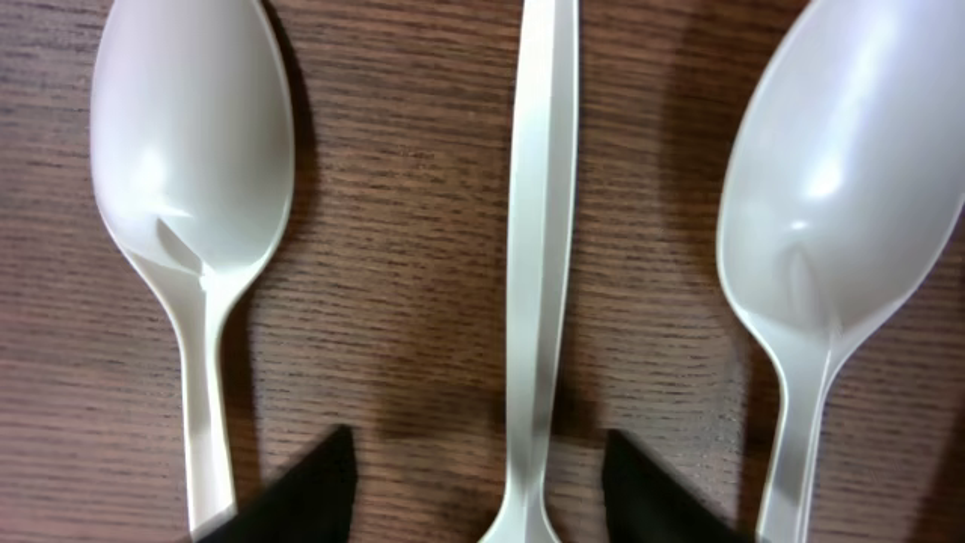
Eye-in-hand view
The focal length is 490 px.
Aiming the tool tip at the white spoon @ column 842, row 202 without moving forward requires 57 mm right and 49 mm up.
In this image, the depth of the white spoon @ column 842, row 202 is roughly 76 mm.
